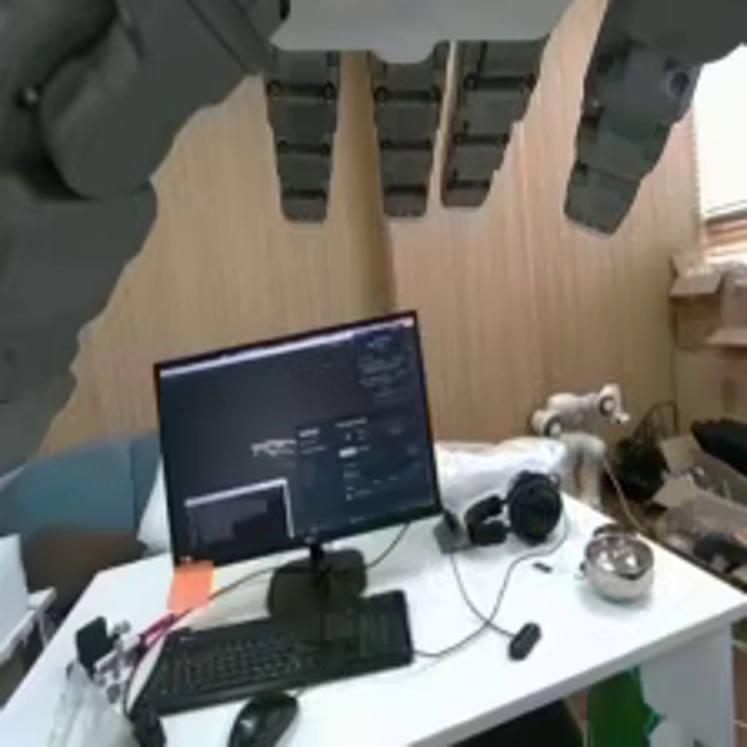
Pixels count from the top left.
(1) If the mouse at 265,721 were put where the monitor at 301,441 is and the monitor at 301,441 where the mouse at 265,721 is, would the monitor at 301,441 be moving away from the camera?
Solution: No.
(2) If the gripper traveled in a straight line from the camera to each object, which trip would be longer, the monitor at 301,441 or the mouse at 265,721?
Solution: The monitor.
